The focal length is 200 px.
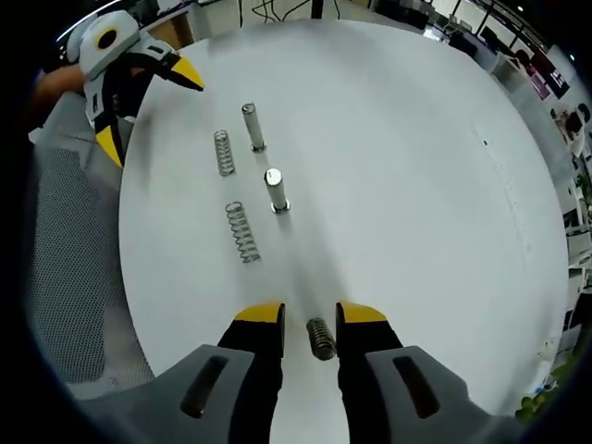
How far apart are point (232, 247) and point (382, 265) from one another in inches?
5.21

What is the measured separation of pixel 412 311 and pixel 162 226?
26.0cm

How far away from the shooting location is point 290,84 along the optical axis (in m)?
0.221

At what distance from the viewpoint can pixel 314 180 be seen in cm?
18.1

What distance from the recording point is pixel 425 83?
0.820ft

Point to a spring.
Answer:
(321, 338)

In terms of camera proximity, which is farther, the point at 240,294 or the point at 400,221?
the point at 400,221

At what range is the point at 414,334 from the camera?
0.467ft

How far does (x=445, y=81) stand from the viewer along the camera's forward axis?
0.266 meters

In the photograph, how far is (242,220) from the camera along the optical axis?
167 mm

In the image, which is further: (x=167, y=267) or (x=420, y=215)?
(x=420, y=215)

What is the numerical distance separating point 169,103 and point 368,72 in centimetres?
32.2

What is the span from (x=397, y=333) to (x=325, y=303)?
0.078m

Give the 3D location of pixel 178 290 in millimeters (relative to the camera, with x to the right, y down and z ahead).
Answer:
(-117, 68, 148)

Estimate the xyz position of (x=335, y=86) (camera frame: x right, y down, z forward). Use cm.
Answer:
(4.3, -18.1, 22.3)

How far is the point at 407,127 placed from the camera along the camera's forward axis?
20.8cm

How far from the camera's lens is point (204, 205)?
0.171m

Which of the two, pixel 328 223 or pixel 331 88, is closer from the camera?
pixel 328 223
